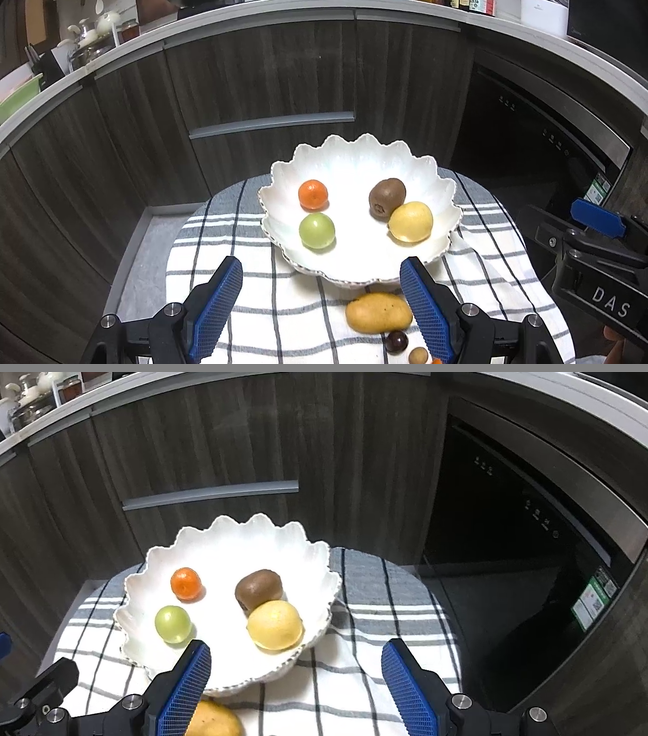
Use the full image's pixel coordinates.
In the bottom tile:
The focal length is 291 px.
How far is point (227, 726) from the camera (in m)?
0.244
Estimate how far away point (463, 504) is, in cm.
60.1
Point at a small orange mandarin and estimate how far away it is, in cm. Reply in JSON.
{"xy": [186, 584], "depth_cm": 37.7}
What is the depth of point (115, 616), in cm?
30.1
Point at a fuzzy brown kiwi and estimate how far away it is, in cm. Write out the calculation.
Pixel: (258, 589)
Edge pixels: (236, 601), (280, 578)
Apparent size = √((280 - 236)² + (601 - 578)²) = 50 px
Physical size ≈ 5.9 cm
Depth = focal length · physical size / apparent size = 291 · 5.9 / 50 = 34.3 cm
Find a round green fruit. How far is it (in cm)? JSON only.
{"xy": [173, 624], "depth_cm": 32.0}
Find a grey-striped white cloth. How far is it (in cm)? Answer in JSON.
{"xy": [339, 712], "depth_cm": 27.3}
